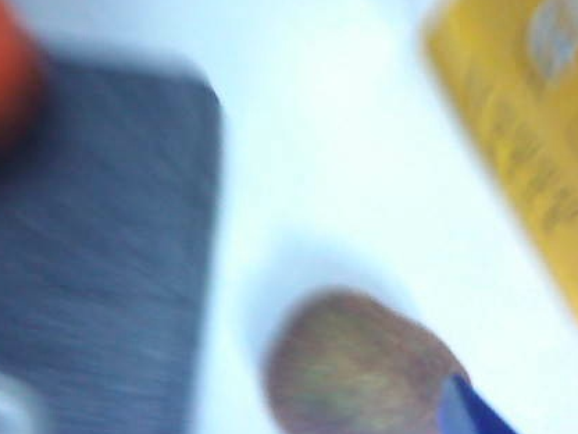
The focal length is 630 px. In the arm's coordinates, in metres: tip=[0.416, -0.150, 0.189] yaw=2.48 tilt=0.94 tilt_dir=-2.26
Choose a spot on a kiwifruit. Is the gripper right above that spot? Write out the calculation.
Kiwifruit: pixel (357, 373)
Where the gripper would land: (209, 407)
Offset right in the picture ≈ 0.046 m
Offset up in the picture ≈ 0.009 m
Picture right, in the arm's axes = (cos(yaw), sin(yaw)) = (cos(2.48), sin(2.48)) = (-0.789, 0.614)
Picture up, in the arm's axes = (-sin(yaw), cos(yaw)) = (-0.614, -0.789)
Move = offset right * picture right + offset up * picture up = 0.046 * (-0.789, 0.614) + 0.009 * (-0.614, -0.789) = (-0.042, 0.021) m
Goal = tip + move = (0.416, -0.150) + (-0.042, 0.021) = (0.374, -0.129) m
Distance to move = sqrt((-0.042)^2 + 0.021^2) = 0.047 m
Lined up (within 0.02 m)? 0.047 >= 0.02, so no
